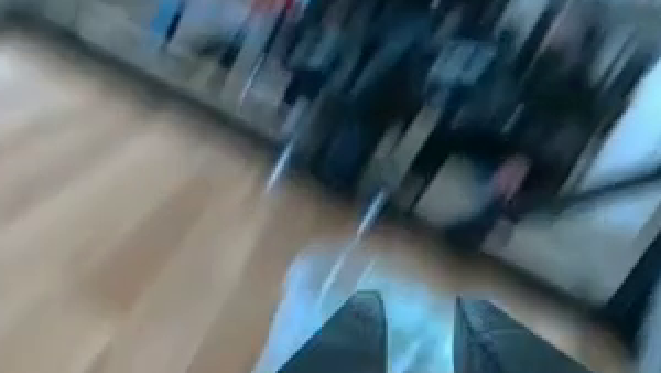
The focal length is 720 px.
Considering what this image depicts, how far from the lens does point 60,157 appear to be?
54.0 cm

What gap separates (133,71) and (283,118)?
0.177 m

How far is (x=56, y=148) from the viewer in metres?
0.548

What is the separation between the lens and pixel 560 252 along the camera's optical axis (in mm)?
871

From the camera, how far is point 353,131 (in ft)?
2.490

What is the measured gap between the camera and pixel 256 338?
44.5cm

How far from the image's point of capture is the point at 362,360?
80 mm

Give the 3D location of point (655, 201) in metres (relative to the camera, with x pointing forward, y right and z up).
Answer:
(0.818, 0.382, -0.018)

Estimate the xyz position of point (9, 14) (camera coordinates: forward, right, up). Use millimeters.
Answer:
(748, -327, 175)

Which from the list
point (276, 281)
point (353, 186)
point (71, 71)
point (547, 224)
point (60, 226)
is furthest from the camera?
point (547, 224)

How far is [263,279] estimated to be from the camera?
0.519 metres

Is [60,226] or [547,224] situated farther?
[547,224]

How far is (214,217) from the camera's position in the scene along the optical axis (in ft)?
1.881

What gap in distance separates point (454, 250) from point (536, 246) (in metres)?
0.154

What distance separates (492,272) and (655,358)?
18.8 centimetres

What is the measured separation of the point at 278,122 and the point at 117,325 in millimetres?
479

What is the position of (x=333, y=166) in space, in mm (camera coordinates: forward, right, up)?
(778, 5, 21)

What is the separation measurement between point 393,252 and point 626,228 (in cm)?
32.4

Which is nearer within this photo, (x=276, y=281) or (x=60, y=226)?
(x=60, y=226)

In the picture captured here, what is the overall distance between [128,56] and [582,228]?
58.4cm

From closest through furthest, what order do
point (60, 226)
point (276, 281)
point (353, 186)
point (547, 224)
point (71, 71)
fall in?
point (60, 226) < point (276, 281) < point (71, 71) < point (353, 186) < point (547, 224)

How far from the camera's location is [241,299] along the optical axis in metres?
0.480
